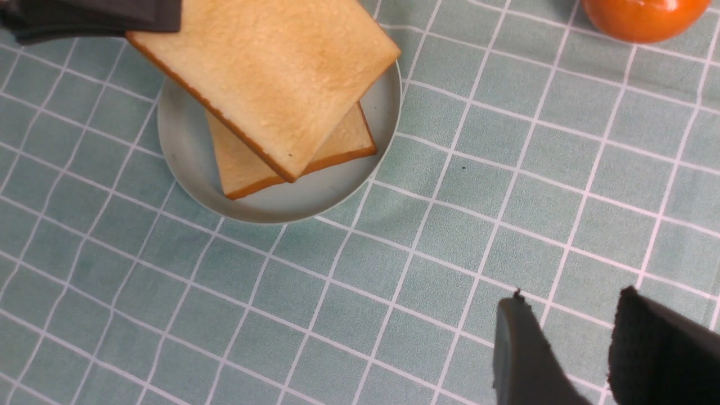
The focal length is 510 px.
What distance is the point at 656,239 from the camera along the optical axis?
338 mm

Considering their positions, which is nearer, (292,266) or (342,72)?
(342,72)

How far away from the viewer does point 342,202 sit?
1.237 feet

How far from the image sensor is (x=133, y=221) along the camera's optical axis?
0.397 metres

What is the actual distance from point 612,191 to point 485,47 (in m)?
0.140

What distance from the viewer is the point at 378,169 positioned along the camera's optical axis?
0.377m

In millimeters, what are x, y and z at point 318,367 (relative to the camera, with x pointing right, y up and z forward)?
(-36, -107, 352)

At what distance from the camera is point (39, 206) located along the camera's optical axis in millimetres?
413

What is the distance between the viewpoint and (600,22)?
0.350m

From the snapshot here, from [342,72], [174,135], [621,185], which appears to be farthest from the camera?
[174,135]

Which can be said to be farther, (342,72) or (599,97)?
(599,97)

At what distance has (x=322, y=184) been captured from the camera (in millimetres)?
379

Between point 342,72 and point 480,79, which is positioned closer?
point 342,72

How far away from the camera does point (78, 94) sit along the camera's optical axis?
0.431 m

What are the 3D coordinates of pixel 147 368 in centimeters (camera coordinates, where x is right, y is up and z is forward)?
(-16.1, -11.3, 37.0)

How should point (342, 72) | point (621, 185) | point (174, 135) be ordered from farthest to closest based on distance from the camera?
point (174, 135) > point (621, 185) > point (342, 72)

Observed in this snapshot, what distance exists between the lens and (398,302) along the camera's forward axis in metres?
0.354

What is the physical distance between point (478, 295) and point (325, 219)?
0.122 metres

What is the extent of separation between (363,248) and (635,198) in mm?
188

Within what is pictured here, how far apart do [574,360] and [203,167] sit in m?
0.297

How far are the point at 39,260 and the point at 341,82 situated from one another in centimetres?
28.4

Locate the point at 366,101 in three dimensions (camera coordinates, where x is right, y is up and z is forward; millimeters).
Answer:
(-3, 84, 387)

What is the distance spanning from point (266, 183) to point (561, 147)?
21.4 cm
